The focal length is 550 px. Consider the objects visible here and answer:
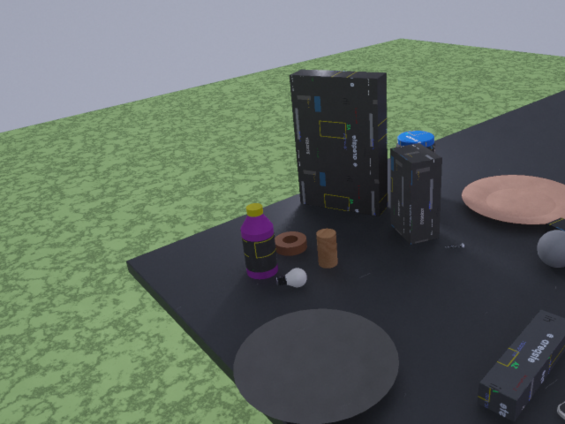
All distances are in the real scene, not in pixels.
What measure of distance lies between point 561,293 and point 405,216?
31.4 centimetres

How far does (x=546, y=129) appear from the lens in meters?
1.60

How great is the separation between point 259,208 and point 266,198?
6.490ft

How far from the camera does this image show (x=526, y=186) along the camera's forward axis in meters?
1.26

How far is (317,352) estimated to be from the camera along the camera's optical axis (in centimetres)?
83.0

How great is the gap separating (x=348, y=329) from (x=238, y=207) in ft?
6.83

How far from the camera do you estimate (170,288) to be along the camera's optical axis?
1034mm

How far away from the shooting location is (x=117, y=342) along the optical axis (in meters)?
1.99

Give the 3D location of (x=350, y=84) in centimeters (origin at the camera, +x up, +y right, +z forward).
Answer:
(25.8, 13.8, 110.9)

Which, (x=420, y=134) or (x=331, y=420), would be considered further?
(x=420, y=134)

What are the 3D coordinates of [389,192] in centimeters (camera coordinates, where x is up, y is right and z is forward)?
(4.8, 25.8, 131.7)

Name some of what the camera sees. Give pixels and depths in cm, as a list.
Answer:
- box (341, 139): 117.5 cm
- bottle (259, 244): 99.8 cm

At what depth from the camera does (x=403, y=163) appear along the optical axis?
1.05m

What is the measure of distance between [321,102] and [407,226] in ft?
1.04

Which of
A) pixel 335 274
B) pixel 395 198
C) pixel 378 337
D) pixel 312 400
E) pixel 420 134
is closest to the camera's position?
pixel 312 400

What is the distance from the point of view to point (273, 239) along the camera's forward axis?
3.330ft

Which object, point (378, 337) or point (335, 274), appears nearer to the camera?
point (378, 337)

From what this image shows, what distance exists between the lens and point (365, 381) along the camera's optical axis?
2.500 feet
